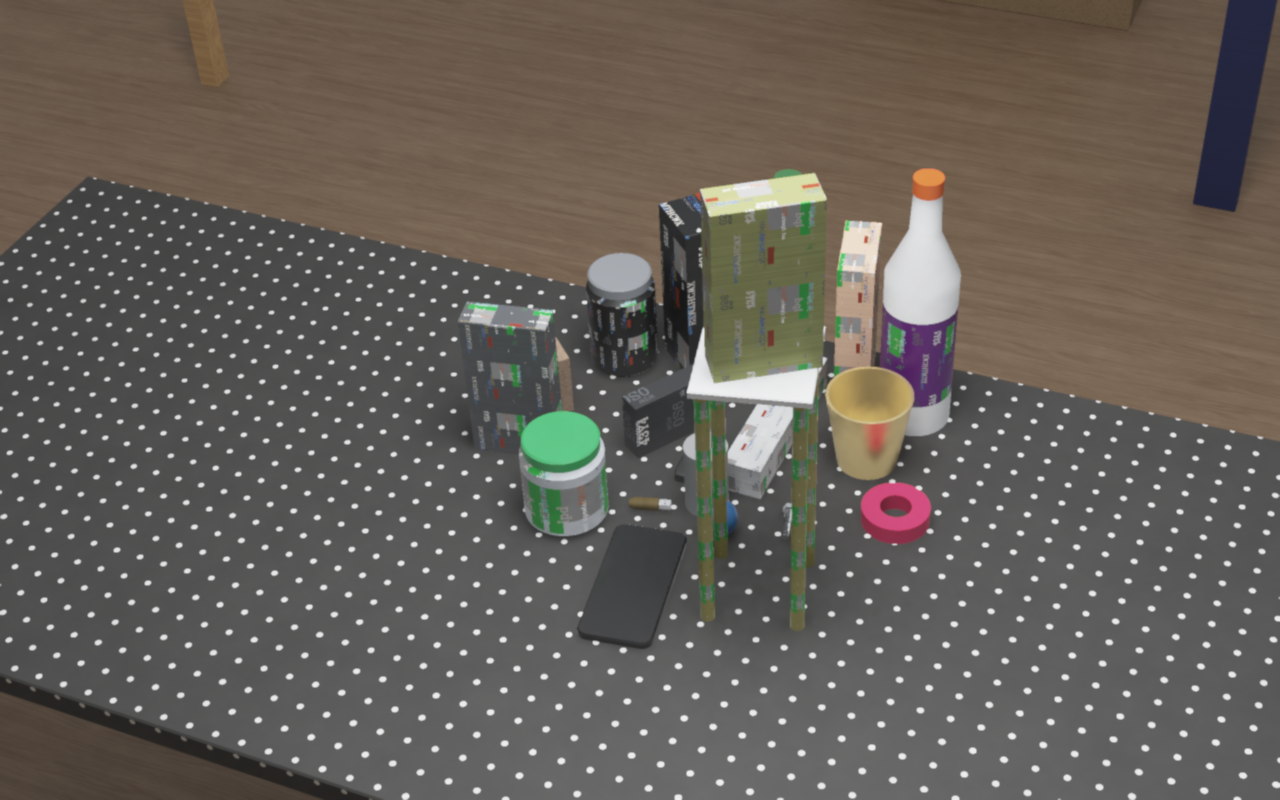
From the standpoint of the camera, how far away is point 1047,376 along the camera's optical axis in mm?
3232

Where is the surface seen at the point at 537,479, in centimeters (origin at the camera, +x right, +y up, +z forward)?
(-10.0, -7.8, 186.0)

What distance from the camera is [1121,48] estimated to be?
158.82 inches

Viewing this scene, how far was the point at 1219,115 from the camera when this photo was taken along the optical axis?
11.326 ft

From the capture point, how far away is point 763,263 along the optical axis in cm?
155.6

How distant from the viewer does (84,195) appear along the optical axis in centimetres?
241.5

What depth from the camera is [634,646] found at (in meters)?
1.789

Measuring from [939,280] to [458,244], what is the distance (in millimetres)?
1843

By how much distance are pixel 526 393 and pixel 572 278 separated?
1.570 m

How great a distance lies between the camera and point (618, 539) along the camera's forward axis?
74.47 inches

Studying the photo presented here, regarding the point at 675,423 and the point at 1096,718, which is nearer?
the point at 1096,718

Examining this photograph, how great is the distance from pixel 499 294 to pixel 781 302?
695 millimetres

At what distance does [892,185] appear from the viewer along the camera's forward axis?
3684 mm

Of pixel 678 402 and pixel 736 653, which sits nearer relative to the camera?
pixel 736 653

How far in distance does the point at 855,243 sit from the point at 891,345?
4.48 inches

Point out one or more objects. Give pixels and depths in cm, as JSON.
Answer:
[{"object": "plug", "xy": [649, 503], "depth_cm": 192.6}, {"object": "jar", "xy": [622, 315], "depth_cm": 203.2}]

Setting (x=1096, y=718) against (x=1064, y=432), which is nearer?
(x=1096, y=718)

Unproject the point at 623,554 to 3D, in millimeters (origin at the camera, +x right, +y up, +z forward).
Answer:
(-16, -153, 1875)
